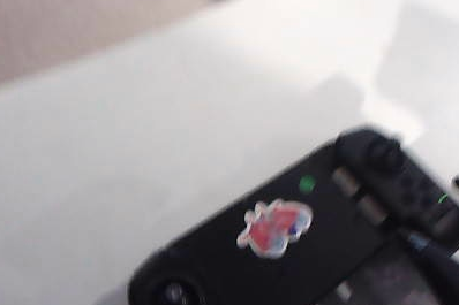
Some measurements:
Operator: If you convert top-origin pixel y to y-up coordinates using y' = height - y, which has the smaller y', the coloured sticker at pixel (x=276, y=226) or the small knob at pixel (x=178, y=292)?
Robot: the small knob
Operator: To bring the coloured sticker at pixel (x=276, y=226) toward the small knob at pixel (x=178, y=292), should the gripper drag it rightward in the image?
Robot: no
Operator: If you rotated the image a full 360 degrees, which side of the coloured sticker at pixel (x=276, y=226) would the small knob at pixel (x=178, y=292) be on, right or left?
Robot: left
